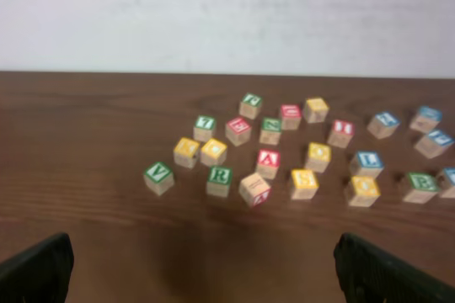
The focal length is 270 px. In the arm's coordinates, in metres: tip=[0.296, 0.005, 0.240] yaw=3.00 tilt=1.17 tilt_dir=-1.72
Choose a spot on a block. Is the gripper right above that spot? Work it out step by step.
Block: pixel (157, 175)
Spot straight below the gripper: below the picture
Error right in the picture ≈ -0.059 m
Error up in the picture ≈ 0.188 m
Picture right, in the arm's axes = (cos(yaw), sin(yaw)) = (cos(3.00), sin(3.00)) = (-0.990, 0.141)
Picture up, in the arm's axes = (-sin(yaw), cos(yaw)) = (-0.141, -0.990)
Move = error right · picture right + error up · picture up = -0.059 · (-0.990, 0.141) + 0.188 · (-0.141, -0.990) = (0.032, -0.194) m
New position = tip + move = (0.296, 0.005) + (0.032, -0.194) = (0.328, -0.189) m
Length of the move = √(0.032² + (-0.194)²) = 0.197 m
Lined up (within 0.02 m)? 0.197 ≥ 0.02, so no
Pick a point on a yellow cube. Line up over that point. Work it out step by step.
Yellow cube: pixel (215, 148)
Spot straight below the gripper: below the picture
Error right in the picture ≈ 0.022 m
Error up in the picture ≈ 0.236 m
Picture right, in the arm's axes = (cos(yaw), sin(yaw)) = (cos(3.00), sin(3.00)) = (-0.990, 0.141)
Picture up, in the arm's axes = (-sin(yaw), cos(yaw)) = (-0.141, -0.990)
Move = error right · picture right + error up · picture up = 0.022 · (-0.990, 0.141) + 0.236 · (-0.141, -0.990) = (-0.055, -0.231) m
New position = tip + move = (0.296, 0.005) + (-0.055, -0.231) = (0.241, -0.226) m
Length of the move = √((-0.055)² + (-0.231)²) = 0.237 m
Already lined up (within 0.02 m)? 0.237 ≥ 0.02, so no
